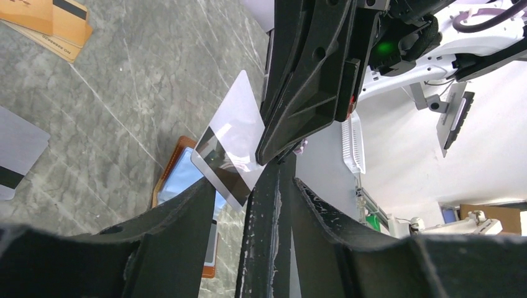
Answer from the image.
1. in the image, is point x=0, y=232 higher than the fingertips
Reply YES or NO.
NO
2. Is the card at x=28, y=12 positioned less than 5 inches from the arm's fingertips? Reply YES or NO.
NO
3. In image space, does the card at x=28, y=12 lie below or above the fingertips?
above
